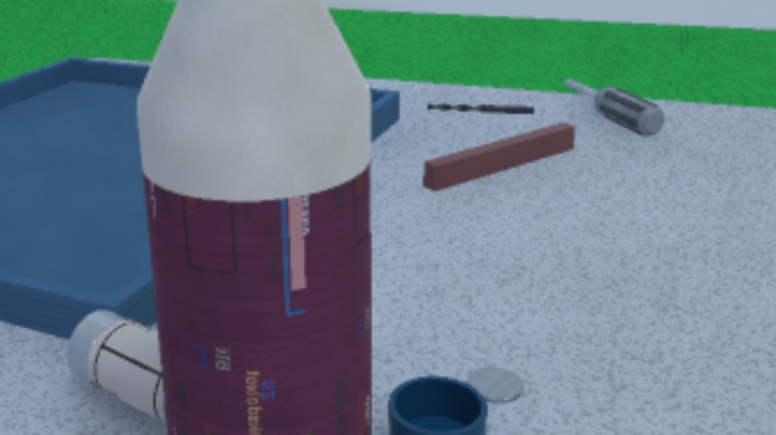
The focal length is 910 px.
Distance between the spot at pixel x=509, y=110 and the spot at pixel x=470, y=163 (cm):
12.7
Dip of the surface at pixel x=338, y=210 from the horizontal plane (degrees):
90
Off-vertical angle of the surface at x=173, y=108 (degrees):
27
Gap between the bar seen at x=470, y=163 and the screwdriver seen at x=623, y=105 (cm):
4.6
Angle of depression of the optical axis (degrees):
24
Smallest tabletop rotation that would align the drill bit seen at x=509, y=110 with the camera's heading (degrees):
83
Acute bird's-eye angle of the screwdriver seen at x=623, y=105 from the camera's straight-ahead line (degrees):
21
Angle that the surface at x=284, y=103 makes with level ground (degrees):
63
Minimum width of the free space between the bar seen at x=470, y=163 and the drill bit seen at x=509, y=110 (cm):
6.0
